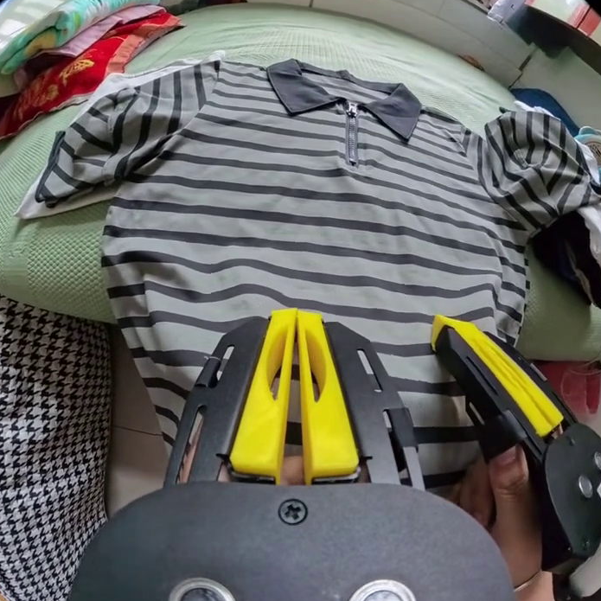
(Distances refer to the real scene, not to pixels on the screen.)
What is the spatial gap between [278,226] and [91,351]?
0.572 metres

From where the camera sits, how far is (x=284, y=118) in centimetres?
32.4

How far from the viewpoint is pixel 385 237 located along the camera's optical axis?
0.933 feet

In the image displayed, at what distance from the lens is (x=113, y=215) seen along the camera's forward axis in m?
0.239

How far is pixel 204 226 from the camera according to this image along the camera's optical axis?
26.2cm

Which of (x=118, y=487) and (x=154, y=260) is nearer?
(x=154, y=260)

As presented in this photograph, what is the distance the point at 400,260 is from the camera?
27.7 centimetres

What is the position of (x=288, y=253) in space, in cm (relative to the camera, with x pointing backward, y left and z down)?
(-26.5, 1.3, -5.1)

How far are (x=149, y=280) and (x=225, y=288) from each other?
8.9 centimetres

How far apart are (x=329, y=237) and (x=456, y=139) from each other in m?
0.384

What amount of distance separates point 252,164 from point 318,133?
0.401ft

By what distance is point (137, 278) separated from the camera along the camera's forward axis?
0.237 m

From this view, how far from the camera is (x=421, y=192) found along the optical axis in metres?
0.317

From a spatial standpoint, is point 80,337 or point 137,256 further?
point 80,337

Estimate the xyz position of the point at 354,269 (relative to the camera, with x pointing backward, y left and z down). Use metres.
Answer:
(-0.266, -0.060, -0.035)

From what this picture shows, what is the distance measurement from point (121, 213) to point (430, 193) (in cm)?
42.1

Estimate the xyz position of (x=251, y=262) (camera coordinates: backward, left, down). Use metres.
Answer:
(-0.256, 0.052, -0.041)

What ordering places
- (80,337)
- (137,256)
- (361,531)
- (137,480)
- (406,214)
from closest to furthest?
1. (361,531)
2. (137,256)
3. (406,214)
4. (80,337)
5. (137,480)

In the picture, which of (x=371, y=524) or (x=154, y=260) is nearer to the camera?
(x=371, y=524)

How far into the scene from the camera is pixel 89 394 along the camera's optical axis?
44.2 centimetres

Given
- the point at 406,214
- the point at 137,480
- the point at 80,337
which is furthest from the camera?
the point at 137,480

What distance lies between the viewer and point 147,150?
0.245 metres

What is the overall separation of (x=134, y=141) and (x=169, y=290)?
8.89 inches
